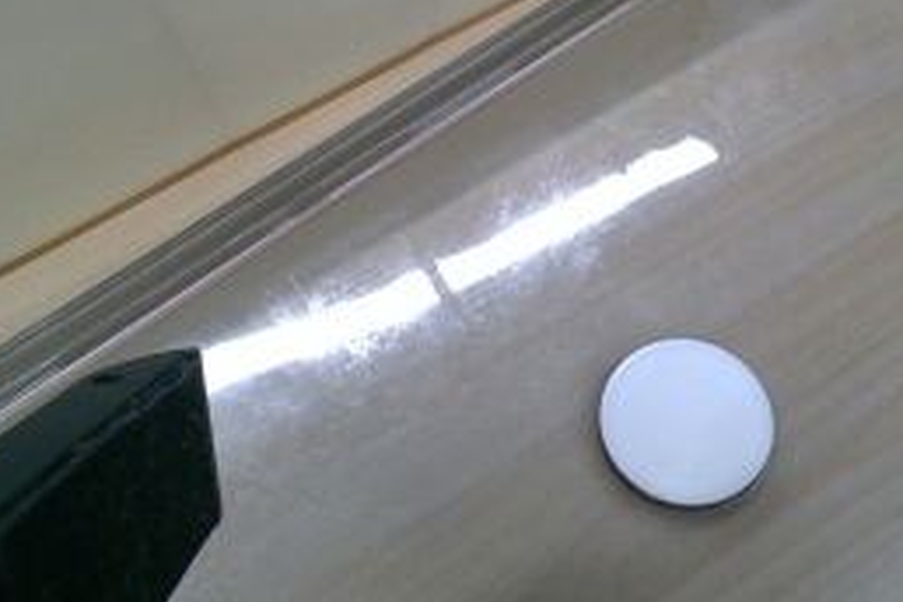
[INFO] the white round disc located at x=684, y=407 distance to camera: 15.7 cm
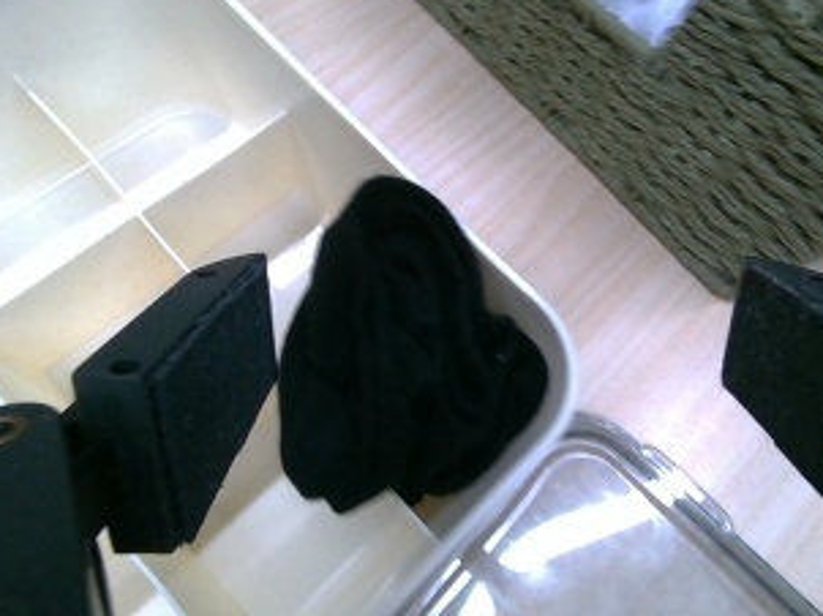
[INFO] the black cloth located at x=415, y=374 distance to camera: 14.4 cm
